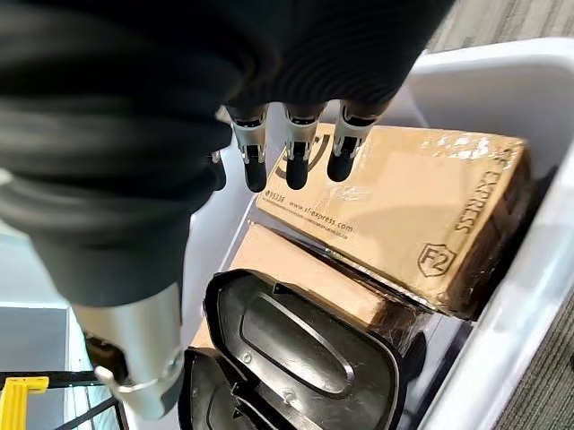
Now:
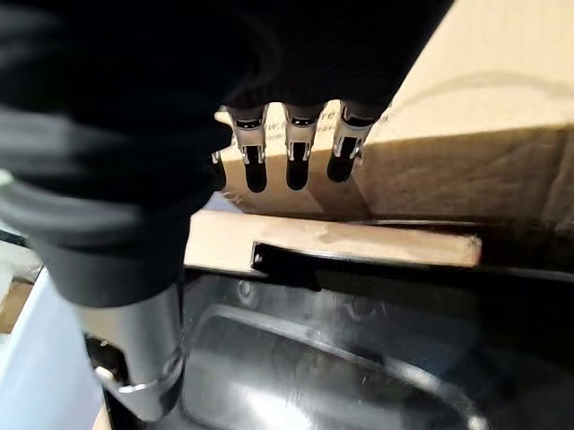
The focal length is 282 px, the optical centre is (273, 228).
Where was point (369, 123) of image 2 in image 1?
on the gripper
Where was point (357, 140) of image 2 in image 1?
on the gripper
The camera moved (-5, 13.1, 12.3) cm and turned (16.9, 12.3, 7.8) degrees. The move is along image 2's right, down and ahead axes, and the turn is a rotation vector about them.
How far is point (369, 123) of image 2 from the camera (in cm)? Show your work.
In image 1: it moves with the camera, so can't triangulate
Depth ≈ 10.8 cm
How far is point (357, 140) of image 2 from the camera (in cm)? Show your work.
In image 1: it moves with the camera, so can't triangulate
Depth ≈ 11.8 cm
